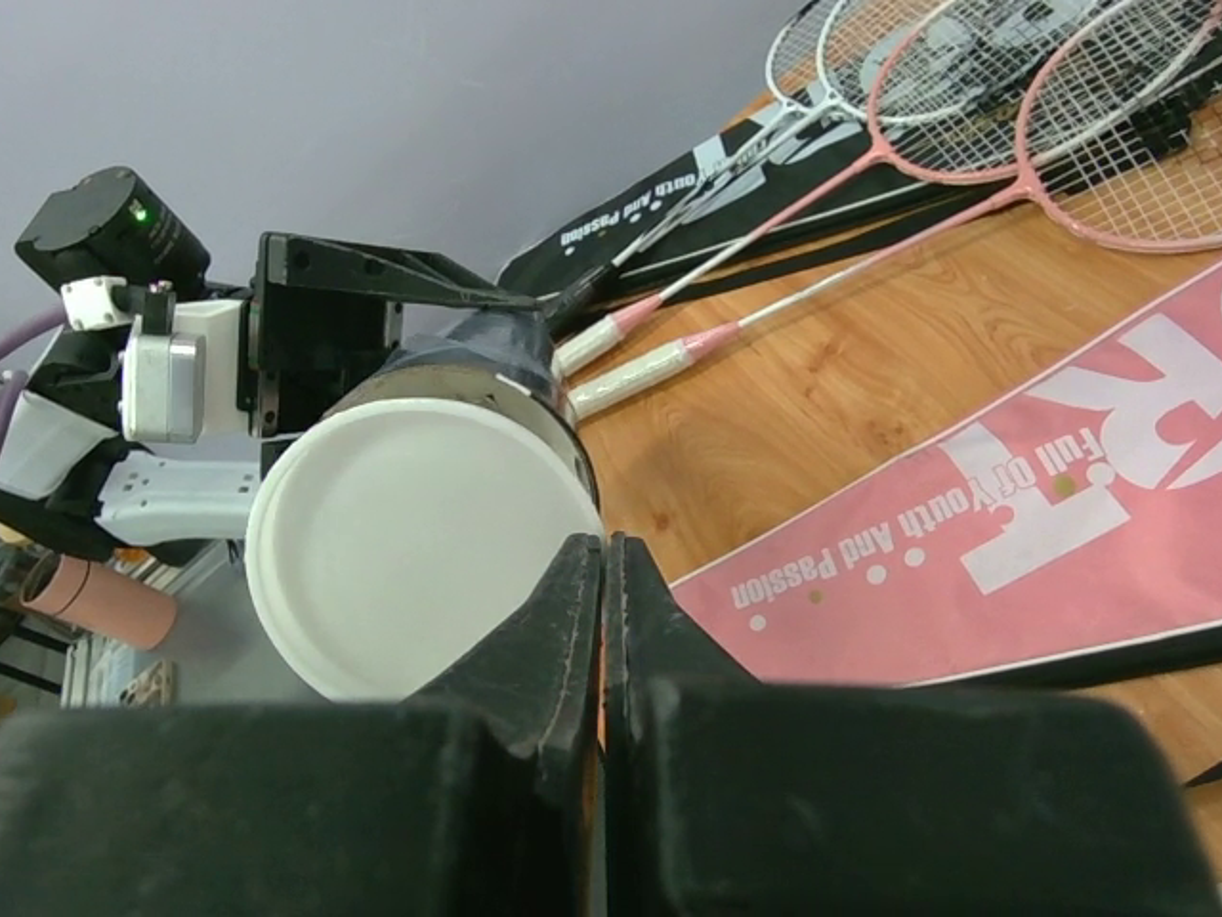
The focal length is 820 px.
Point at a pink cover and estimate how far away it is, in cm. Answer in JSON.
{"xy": [1177, 491], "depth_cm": 41.0}
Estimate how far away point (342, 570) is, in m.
0.150
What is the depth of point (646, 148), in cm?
85.7
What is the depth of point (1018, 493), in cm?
45.0
